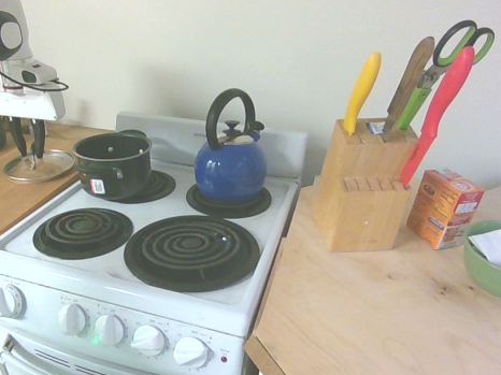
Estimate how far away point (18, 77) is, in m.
0.848
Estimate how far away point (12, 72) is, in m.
0.842
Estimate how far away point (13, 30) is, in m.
0.772
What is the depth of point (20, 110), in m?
0.908
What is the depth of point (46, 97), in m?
0.864
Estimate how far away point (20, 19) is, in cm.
81.7
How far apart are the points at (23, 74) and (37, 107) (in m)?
0.072
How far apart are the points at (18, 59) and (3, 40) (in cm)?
9.2
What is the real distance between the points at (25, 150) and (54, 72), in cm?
20.8
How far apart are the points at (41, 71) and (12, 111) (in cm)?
12.4
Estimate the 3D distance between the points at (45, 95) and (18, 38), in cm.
11.3
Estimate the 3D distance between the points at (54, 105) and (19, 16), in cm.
17.3
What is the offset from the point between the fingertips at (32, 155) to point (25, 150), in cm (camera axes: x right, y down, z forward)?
-1.9, -1.1, 0.2
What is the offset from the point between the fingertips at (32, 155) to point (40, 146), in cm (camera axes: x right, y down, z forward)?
2.8, -1.4, -2.9
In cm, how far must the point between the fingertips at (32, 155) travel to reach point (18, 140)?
4.5
